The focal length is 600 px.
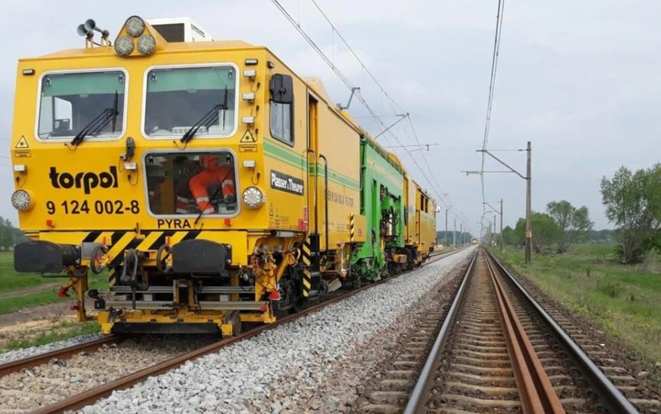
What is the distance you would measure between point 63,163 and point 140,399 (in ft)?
12.0

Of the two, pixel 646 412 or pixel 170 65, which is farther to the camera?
pixel 170 65

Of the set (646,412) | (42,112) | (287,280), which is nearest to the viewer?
(646,412)

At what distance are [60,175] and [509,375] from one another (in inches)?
233

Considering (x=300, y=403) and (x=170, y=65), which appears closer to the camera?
(x=300, y=403)

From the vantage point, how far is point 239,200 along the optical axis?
24.2 feet

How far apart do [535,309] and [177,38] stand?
29.3ft

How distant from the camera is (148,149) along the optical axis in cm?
743

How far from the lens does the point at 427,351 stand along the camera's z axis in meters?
7.60

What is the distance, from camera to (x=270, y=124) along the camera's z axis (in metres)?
7.66

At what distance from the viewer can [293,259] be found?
890cm

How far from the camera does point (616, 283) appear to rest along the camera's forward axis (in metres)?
27.9

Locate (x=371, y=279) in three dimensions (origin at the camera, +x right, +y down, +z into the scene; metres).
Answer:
(1.24, 2.21, 18.36)

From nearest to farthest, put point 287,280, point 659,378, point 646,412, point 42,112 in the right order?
point 646,412 < point 659,378 < point 42,112 < point 287,280

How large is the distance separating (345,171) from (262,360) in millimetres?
5536

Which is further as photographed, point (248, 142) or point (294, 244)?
point (294, 244)

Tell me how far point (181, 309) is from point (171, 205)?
1.35 metres

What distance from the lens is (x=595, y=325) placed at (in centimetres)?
1100

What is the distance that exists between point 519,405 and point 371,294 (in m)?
9.95

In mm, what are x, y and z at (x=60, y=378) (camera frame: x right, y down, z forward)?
(-2731, 1733, 6090)

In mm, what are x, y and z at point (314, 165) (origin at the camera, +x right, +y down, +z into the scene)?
(-252, -673, 9695)

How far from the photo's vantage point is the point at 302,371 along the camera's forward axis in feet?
21.7

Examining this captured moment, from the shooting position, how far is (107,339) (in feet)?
25.7
